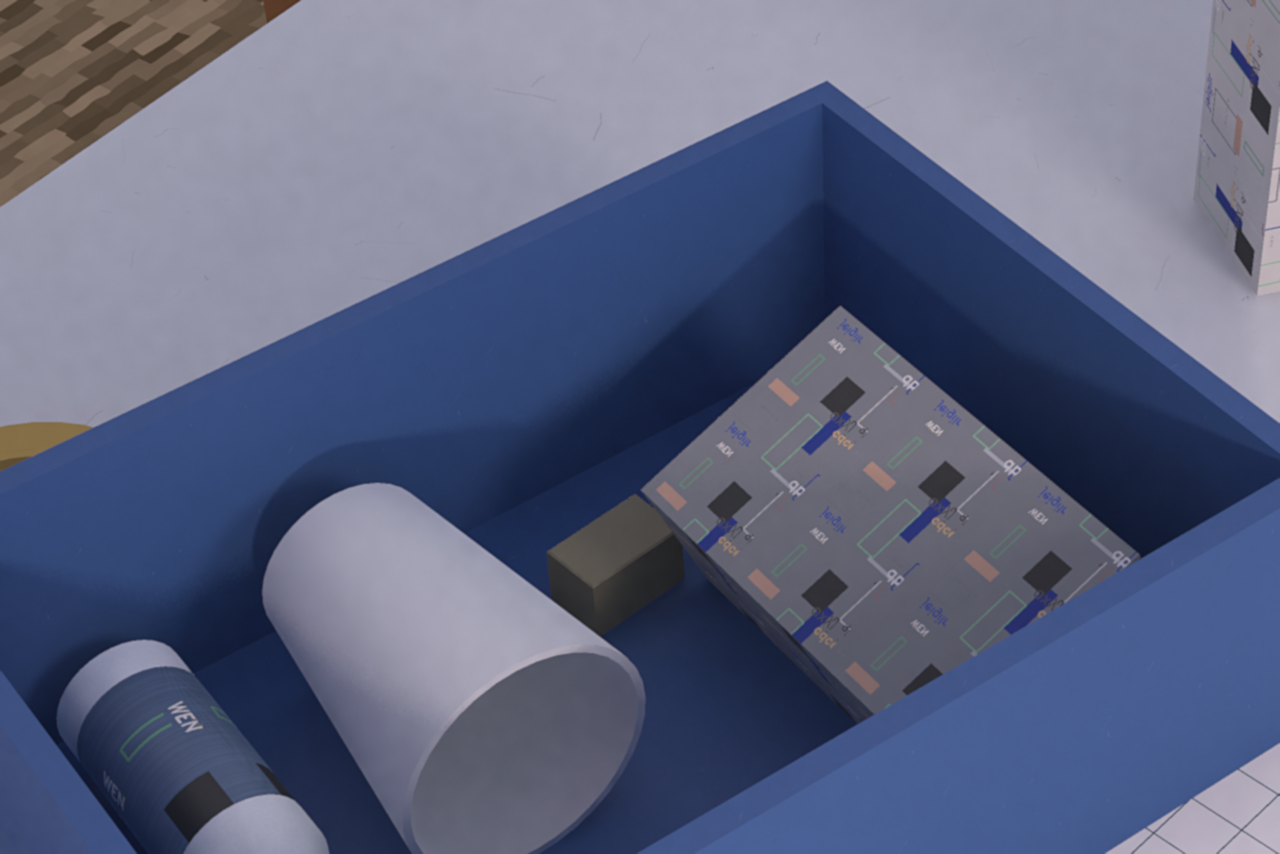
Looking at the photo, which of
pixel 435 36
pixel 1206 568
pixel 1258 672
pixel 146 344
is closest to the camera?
pixel 1206 568

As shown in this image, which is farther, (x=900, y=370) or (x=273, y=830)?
(x=900, y=370)

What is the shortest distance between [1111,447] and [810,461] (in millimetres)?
104

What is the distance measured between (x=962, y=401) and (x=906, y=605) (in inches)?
5.87

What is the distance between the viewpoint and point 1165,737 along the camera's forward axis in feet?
3.054

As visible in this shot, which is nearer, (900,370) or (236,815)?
(236,815)

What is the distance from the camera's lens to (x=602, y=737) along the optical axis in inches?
37.91

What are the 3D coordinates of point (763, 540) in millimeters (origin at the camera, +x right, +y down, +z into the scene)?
(41, 37, 966)

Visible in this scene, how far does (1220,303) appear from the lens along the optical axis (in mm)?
1147

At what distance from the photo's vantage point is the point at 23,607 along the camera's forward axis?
96.0 cm

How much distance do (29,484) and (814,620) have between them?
0.835 ft

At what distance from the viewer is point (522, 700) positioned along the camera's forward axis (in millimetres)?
983

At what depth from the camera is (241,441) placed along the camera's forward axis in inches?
38.45

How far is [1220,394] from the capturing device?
93.1 centimetres

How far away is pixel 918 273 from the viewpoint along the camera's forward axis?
1050 mm

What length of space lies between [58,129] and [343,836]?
195.0cm

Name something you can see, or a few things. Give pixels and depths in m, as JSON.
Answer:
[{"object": "box", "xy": [875, 521], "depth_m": 0.954}]

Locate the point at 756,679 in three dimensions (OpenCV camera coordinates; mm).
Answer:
(40, 87, 1010)
